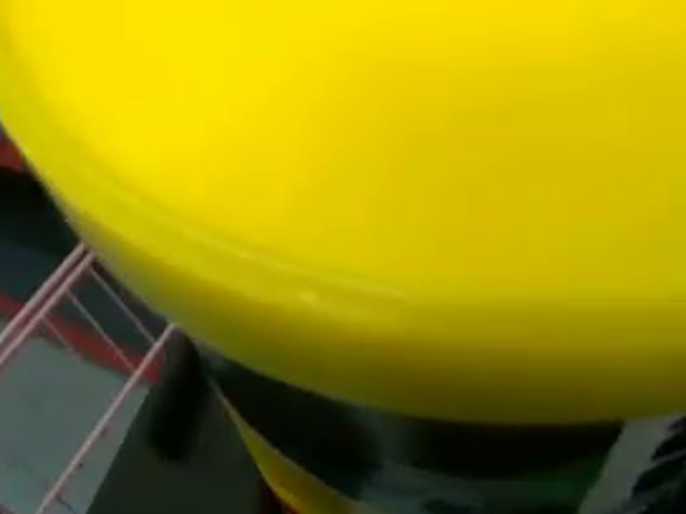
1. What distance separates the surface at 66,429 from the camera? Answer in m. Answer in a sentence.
The camera is separated from the surface at 66,429 by 1.51 m.
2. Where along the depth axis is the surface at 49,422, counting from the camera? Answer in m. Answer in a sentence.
The surface at 49,422 lies at roughly 1.54 m from the camera.
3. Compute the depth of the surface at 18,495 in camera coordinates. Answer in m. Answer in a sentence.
The photo places the surface at 18,495 at a depth of 1.44 m.
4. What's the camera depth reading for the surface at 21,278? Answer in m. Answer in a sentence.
The distance between the lens and the surface at 21,278 is 1.65 m.
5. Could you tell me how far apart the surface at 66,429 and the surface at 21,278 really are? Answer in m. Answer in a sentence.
The real-world distance between the surface at 66,429 and the surface at 21,278 is approximately 0.33 m.
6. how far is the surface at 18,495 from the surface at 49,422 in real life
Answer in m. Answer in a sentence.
The distance from the surface at 49,422 to the surface at 18,495 is 0.15 m.
